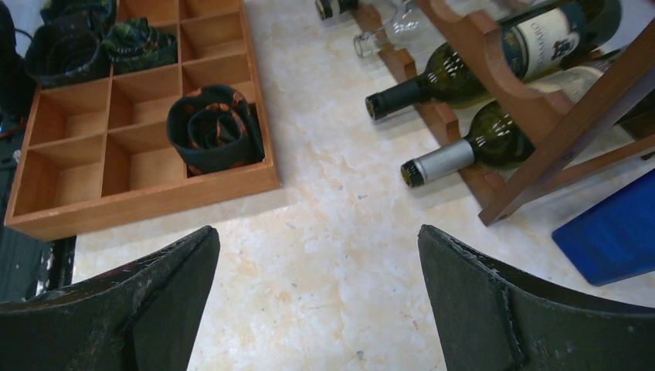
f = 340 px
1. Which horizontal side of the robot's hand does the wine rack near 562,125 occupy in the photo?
right
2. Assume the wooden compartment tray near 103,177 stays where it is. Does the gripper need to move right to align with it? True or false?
false
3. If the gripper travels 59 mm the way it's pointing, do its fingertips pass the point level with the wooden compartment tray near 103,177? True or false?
false
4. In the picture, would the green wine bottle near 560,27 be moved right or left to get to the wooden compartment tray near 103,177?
left
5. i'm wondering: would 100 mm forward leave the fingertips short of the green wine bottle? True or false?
true
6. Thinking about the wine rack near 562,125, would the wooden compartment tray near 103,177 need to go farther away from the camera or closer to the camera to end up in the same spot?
closer
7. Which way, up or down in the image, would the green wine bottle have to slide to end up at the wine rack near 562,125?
down
